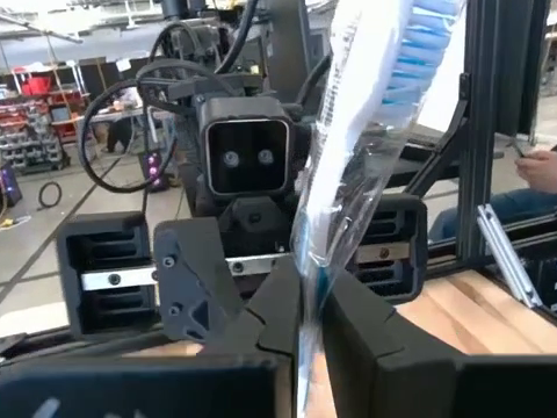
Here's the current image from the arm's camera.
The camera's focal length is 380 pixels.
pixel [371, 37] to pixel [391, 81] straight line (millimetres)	9
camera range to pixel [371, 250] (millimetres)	213
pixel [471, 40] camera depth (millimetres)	467
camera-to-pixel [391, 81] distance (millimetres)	76
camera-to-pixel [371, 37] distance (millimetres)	73
